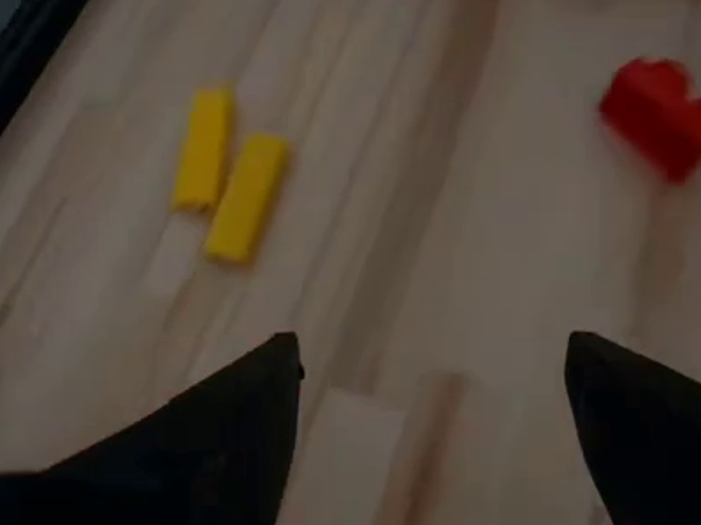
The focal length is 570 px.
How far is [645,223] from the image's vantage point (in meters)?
0.293

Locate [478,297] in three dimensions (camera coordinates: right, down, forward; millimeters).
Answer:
(67, 18, 291)

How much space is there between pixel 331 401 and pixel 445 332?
0.066 m

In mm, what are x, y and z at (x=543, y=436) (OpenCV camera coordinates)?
(92, 82, 263)

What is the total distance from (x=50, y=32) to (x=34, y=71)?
0.029m

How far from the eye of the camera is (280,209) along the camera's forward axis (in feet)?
1.063

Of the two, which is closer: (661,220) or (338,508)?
(338,508)

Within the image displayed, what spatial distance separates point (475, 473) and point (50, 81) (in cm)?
35.2

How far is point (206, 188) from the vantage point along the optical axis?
0.319 m

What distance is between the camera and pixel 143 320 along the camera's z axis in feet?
1.020

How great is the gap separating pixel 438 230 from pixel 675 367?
5.38 inches

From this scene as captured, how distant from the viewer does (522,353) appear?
27.8cm

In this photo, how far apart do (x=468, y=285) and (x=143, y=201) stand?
0.192 metres

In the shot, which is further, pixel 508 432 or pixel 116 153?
pixel 116 153

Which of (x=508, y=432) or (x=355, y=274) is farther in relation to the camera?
(x=355, y=274)

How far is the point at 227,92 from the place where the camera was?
0.342m

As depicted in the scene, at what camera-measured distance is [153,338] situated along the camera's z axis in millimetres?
307

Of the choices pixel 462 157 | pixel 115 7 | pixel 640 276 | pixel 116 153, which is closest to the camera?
pixel 640 276

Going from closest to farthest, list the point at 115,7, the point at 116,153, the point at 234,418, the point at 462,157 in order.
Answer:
the point at 234,418
the point at 462,157
the point at 116,153
the point at 115,7

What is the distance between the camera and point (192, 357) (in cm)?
30.0

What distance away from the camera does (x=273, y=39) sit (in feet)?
1.213

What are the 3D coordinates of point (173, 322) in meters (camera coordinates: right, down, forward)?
(-0.094, 0.032, 0.308)

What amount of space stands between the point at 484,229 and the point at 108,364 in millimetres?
211
